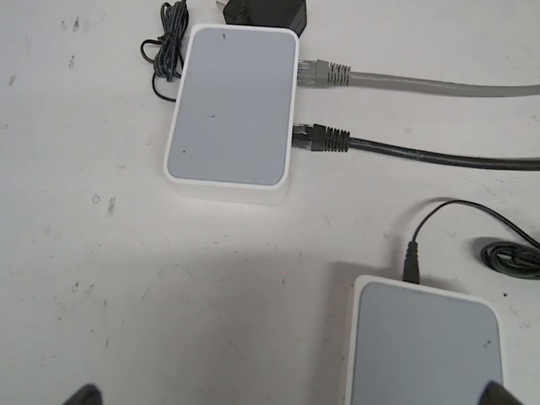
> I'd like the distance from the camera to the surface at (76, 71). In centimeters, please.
27.1 cm
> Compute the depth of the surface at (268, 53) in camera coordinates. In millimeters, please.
224 mm
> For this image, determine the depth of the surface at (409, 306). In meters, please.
0.179 m
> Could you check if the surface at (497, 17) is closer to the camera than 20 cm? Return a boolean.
False
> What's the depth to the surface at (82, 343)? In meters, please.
0.196 m
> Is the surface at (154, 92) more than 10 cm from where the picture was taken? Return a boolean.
True
